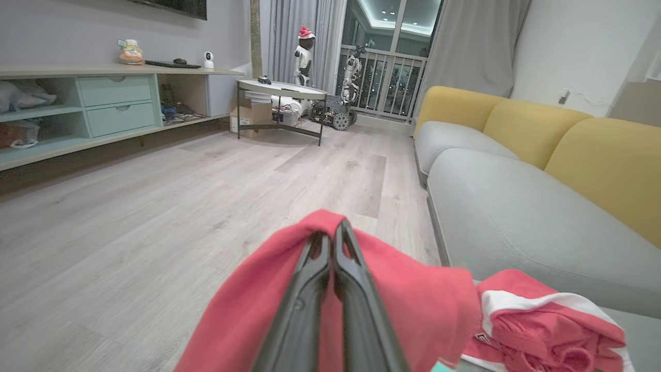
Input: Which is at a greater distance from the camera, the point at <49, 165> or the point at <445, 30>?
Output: point at <445, 30>
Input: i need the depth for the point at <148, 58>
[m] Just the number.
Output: 1.84
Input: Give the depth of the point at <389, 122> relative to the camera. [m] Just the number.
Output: 3.68
